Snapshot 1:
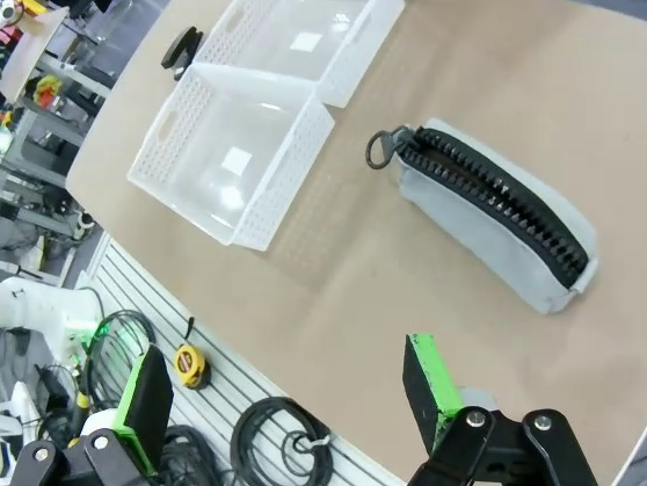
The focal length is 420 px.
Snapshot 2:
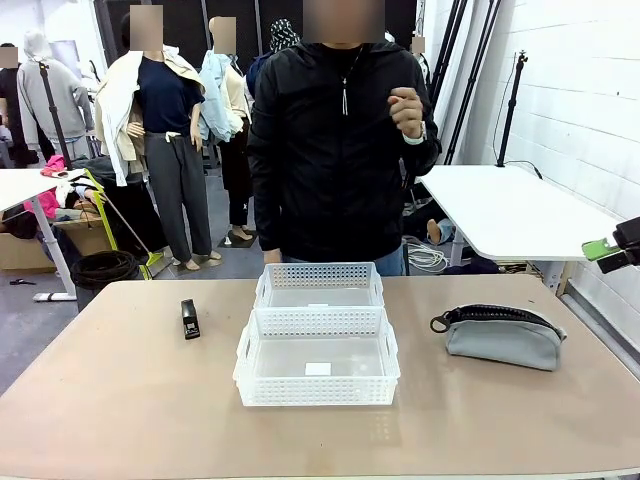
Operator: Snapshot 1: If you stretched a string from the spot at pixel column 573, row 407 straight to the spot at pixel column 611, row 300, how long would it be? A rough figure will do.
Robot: Approx. 11 centimetres.
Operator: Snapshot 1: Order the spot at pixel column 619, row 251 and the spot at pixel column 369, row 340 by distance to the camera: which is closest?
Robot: The spot at pixel column 619, row 251.
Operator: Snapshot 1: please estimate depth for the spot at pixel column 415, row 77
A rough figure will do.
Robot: Approx. 53 centimetres.
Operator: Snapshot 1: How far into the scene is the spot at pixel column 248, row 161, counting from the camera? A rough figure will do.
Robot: Approx. 62 centimetres.
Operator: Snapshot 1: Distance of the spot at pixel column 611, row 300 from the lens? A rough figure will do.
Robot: Approx. 33 centimetres.
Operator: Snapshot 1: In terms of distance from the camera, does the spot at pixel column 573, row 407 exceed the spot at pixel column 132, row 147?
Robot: No.
